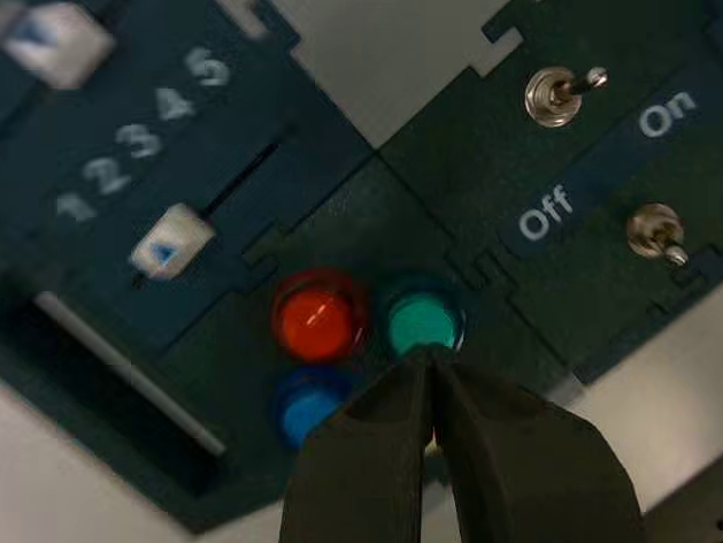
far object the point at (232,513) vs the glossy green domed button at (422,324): The point at (232,513).
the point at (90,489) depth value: 0.290 m.
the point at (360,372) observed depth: 0.171 m.
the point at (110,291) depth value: 0.165 m.
